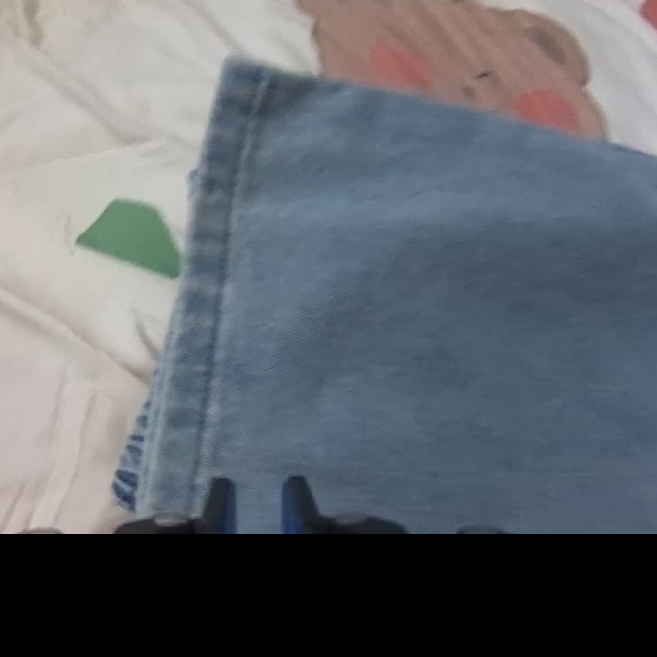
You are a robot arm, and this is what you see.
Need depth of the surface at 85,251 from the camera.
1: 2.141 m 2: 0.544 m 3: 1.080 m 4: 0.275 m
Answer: 4
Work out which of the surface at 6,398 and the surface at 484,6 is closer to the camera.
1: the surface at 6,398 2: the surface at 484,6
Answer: 1
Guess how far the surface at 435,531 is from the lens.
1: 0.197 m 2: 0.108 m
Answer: 1
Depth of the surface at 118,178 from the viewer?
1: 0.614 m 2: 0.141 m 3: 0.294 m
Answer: 3
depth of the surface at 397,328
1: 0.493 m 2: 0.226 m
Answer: 2
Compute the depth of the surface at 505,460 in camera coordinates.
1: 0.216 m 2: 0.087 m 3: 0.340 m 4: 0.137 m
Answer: 1
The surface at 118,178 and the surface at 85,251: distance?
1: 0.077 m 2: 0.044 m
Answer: 2
